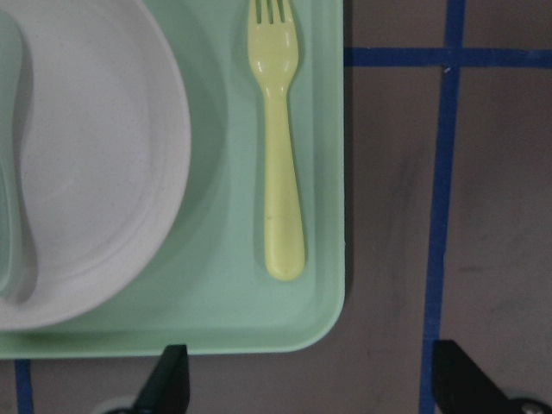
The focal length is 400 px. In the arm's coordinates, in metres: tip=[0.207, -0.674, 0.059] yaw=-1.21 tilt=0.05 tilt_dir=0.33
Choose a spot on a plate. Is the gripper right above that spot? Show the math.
Plate: pixel (102, 122)
Going straight down, the gripper lands at: (299, 302)
Gap right in the image ≈ -0.104 m
Gap up in the image ≈ 0.103 m
Image right, in the arm's axes = (cos(yaw), sin(yaw)) = (cos(-1.21), sin(-1.21)) = (0.353, -0.936)
Image up, in the arm's axes = (-sin(yaw), cos(yaw)) = (0.936, 0.353)
Move = gap right × image right + gap up × image up = -0.104 × (0.353, -0.936) + 0.103 × (0.936, 0.353) = (0.060, 0.134) m
Target = tip + move = (0.207, -0.674) + (0.060, 0.134) = (0.267, -0.540) m
Distance to move = √(0.060² + 0.134²) = 0.147 m
Lined up (within 0.02 m)? 0.147 ≥ 0.02, so no
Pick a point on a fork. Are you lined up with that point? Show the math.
Fork: pixel (272, 47)
Going straight down, the gripper lands at: (299, 302)
Gap right in the image ≈ -0.011 m
Gap up in the image ≈ 0.138 m
Image right, in the arm's axes = (cos(yaw), sin(yaw)) = (cos(-1.21), sin(-1.21)) = (0.353, -0.936)
Image up, in the arm's axes = (-sin(yaw), cos(yaw)) = (0.936, 0.353)
Move = gap right × image right + gap up × image up = -0.011 × (0.353, -0.936) + 0.138 × (0.936, 0.353) = (0.125, 0.059) m
Target = tip + move = (0.207, -0.674) + (0.125, 0.059) = (0.332, -0.615) m
Distance to move = √(0.125² + 0.059²) = 0.138 m
Lined up (within 0.02 m)? 0.138 ≥ 0.02, so no
